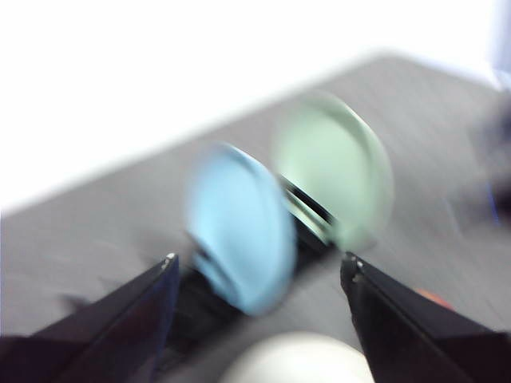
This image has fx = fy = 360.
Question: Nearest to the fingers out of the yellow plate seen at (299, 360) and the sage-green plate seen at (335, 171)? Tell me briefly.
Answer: Closer one's the yellow plate.

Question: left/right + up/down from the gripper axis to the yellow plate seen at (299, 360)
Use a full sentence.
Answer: It's 45 millimetres right and 265 millimetres down in the gripper's frame.

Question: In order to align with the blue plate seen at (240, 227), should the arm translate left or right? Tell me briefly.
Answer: Going by the photo, left.

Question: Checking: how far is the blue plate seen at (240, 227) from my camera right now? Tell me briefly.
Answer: Roughly 510 millimetres.

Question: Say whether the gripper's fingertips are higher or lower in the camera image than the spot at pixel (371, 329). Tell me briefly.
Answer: The gripper's fingertips are higher in the camera image.

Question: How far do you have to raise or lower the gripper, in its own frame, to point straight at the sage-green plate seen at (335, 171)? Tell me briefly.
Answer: Move the gripper 90 millimetres down.

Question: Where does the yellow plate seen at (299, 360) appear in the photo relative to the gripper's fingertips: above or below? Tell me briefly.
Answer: The yellow plate seen at (299, 360) appears below the gripper's fingertips in the photo.

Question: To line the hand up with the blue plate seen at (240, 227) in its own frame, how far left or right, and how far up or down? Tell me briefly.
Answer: Move the gripper 30 millimetres left and 154 millimetres down.

